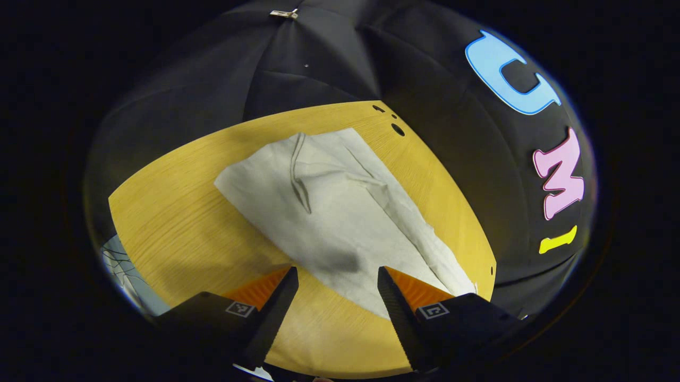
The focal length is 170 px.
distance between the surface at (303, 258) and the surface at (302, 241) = 0.02 metres
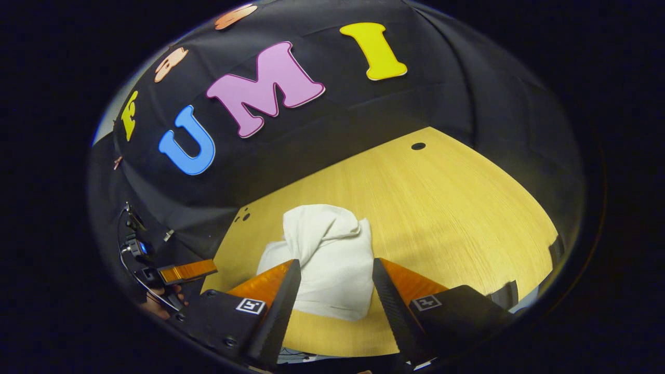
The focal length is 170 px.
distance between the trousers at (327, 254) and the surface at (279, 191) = 0.56 metres
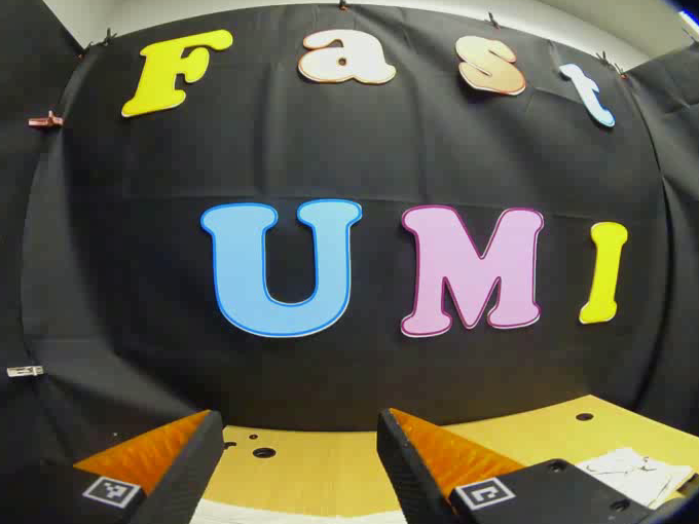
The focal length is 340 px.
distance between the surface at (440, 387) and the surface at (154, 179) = 0.76 metres
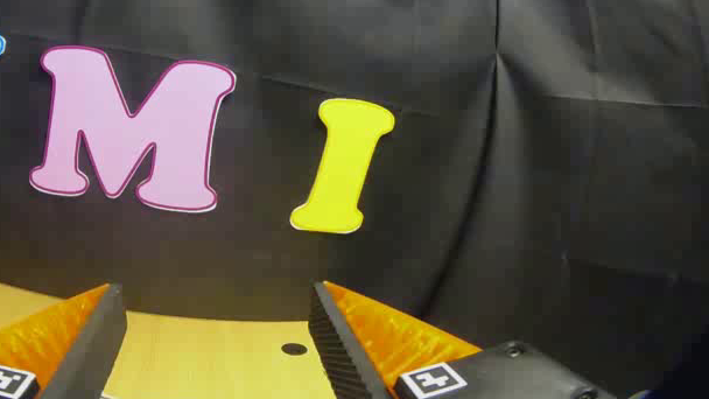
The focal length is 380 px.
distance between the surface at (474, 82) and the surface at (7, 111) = 1.11 metres
